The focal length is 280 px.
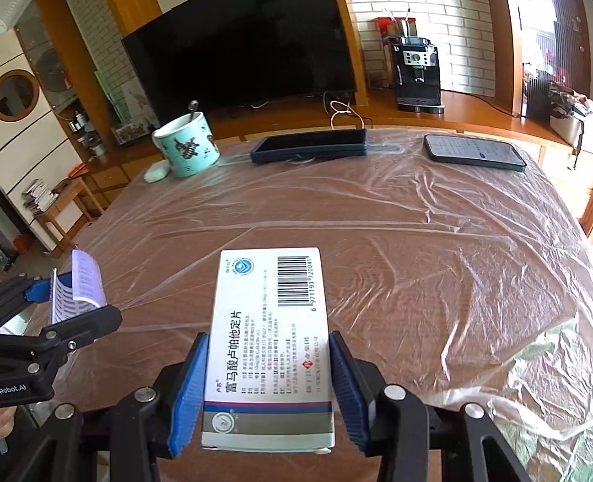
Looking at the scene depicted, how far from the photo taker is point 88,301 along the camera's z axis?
0.128 meters

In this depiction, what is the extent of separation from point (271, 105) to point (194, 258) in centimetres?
149.0

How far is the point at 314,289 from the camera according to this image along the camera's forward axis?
121 mm

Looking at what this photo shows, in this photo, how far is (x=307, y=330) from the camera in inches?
4.30

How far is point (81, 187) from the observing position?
1.892 metres

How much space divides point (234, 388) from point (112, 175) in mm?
2264

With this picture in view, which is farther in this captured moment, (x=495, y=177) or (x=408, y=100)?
(x=408, y=100)

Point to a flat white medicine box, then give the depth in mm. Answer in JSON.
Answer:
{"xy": [268, 349], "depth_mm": 103}

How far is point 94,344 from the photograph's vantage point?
209 mm

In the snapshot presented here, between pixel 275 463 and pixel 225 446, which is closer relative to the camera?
pixel 225 446

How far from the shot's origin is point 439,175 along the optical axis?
0.284m

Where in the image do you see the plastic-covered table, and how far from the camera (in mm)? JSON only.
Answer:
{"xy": [444, 249], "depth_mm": 212}

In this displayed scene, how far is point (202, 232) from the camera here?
11.53 inches

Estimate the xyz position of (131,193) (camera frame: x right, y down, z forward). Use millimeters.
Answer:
(-287, -91, 433)

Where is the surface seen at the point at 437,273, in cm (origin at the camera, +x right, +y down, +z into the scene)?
(10.9, 2.2, 19.7)

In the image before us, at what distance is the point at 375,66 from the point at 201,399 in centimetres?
174.6

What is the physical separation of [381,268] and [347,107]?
1.201 metres

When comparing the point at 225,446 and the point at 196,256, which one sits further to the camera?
the point at 196,256

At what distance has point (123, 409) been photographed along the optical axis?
55 millimetres
